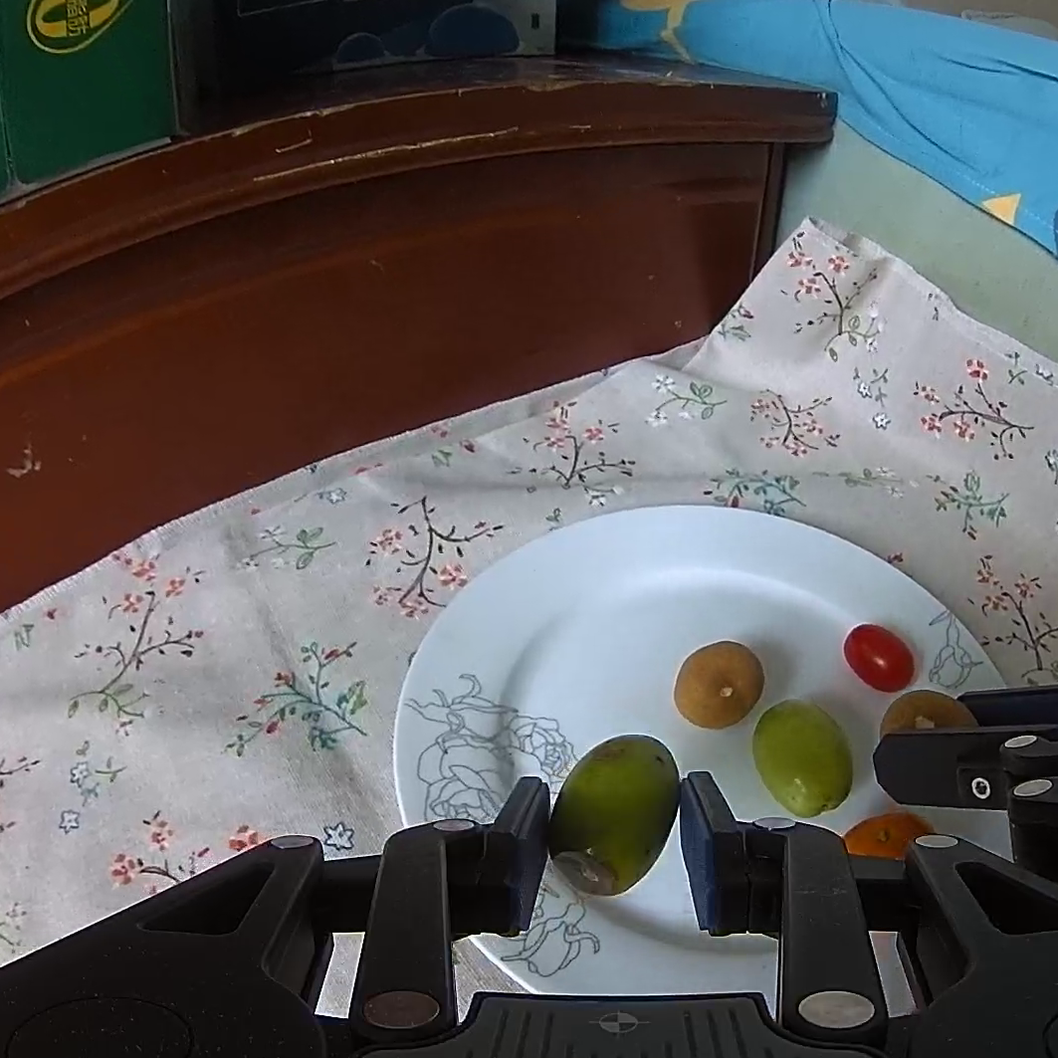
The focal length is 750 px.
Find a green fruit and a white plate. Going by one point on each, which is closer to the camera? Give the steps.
Green fruit: pixel (616, 804), depth ≈ 14.6 cm
White plate: pixel (560, 651), depth ≈ 25.4 cm
Comparison: 14.6 < 25.4
Answer: green fruit
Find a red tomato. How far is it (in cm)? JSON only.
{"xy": [887, 665], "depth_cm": 24.3}
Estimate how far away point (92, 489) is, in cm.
24.0
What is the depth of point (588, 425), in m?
0.355
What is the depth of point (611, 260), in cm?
32.6
